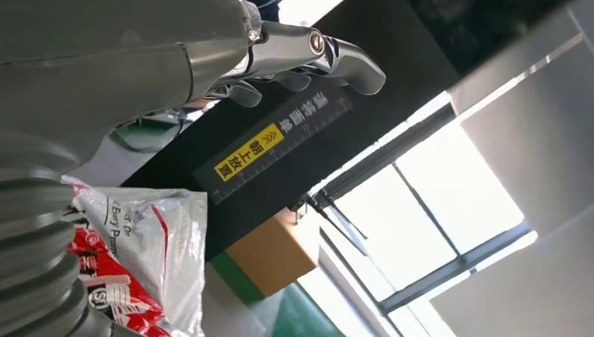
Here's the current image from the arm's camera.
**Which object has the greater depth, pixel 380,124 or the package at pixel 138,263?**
Pixel 380,124.

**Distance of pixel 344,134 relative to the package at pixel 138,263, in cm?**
~24.4cm.

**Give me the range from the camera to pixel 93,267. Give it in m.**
~0.243m.

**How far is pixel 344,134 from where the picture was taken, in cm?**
~37.7cm.

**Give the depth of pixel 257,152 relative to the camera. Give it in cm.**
~39.5cm.

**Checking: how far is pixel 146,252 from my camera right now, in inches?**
~10.7in.

